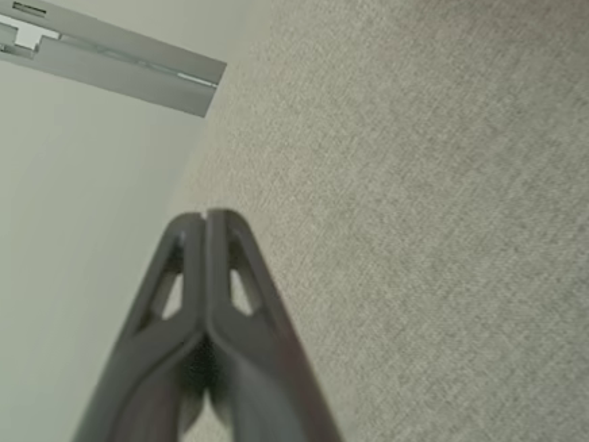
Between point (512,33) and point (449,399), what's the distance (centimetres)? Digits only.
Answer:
10.7
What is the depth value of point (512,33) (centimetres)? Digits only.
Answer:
20.5
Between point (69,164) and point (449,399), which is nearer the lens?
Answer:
point (449,399)
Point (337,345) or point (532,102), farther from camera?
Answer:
point (337,345)
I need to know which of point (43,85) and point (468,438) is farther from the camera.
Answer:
point (43,85)
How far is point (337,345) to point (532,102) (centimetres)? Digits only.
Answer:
10.4
